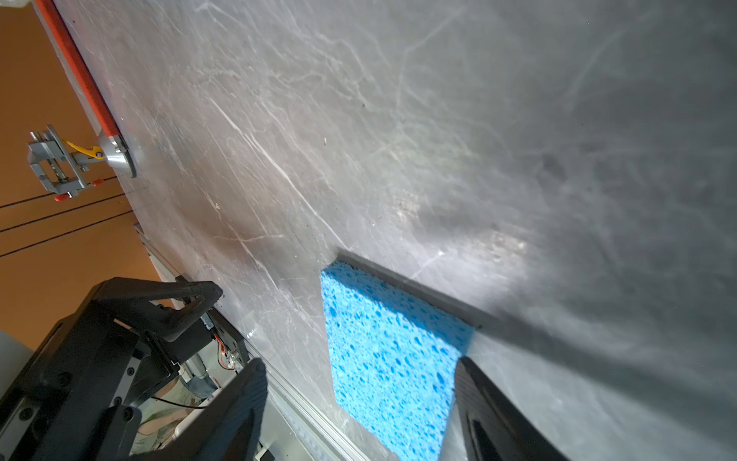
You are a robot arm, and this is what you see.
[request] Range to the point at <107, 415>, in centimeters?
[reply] 17.2 cm
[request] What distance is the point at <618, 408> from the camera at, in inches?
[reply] 3.3 in
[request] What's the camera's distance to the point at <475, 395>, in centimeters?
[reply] 8.0 cm
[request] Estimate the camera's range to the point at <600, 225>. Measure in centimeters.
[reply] 6.9 cm
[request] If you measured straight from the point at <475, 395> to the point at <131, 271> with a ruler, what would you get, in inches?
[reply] 30.1 in
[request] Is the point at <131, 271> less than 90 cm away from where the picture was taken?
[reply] yes
